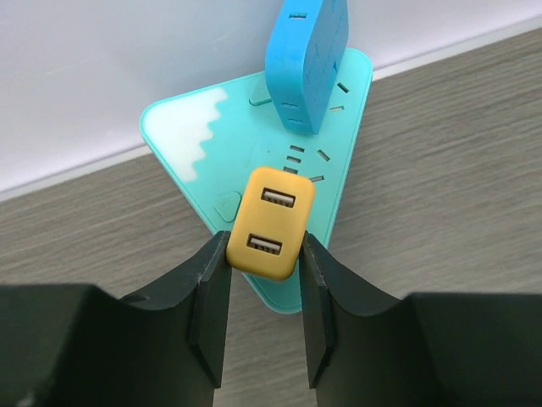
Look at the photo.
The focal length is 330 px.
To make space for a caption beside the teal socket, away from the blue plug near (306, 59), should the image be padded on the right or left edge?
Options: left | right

left

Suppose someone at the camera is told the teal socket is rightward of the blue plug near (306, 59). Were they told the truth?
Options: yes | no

no

